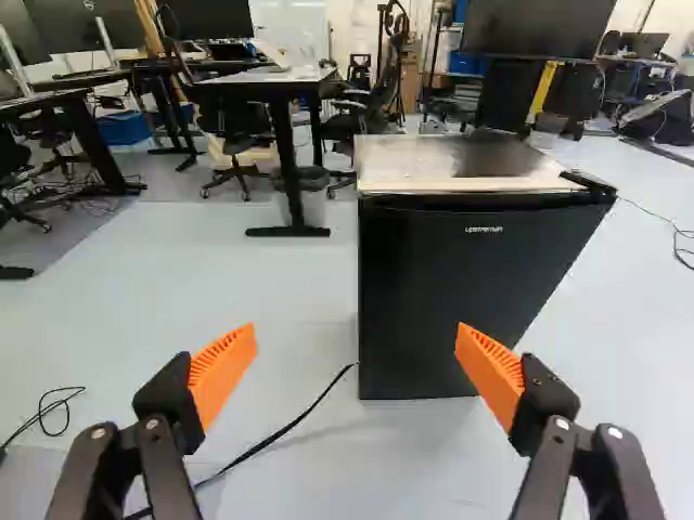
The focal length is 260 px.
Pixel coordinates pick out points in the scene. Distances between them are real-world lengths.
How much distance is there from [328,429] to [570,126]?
15.712 feet

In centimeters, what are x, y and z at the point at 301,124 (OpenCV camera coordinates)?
(-82.7, -219.5, 382.9)

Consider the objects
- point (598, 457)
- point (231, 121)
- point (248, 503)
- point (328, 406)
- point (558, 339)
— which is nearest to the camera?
point (598, 457)

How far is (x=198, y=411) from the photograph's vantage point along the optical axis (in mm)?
117

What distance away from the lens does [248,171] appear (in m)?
2.29

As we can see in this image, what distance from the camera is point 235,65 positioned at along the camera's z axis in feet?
5.56

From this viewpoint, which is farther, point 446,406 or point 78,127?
point 78,127

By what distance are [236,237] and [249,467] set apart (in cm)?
128.2

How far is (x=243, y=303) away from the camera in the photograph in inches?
48.30

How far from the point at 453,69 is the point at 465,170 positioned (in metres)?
4.75

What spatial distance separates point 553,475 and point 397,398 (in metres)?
0.92

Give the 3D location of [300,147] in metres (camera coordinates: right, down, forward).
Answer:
(-0.704, -1.536, 3.203)

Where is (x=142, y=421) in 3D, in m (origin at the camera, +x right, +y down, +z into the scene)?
(-0.084, 0.059, 0.099)

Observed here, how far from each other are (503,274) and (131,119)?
4.59 metres

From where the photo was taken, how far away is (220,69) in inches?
66.67

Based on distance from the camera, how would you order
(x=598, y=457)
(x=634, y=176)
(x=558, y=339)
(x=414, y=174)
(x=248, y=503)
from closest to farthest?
1. (x=598, y=457)
2. (x=414, y=174)
3. (x=248, y=503)
4. (x=558, y=339)
5. (x=634, y=176)

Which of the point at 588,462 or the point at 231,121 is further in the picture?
the point at 231,121

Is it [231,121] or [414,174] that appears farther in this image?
[231,121]

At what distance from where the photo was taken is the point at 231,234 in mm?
1677

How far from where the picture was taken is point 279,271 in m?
1.42

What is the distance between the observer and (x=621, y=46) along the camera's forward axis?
14.552 ft

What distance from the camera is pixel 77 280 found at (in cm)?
132.2

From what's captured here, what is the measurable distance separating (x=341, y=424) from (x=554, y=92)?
469.1 centimetres
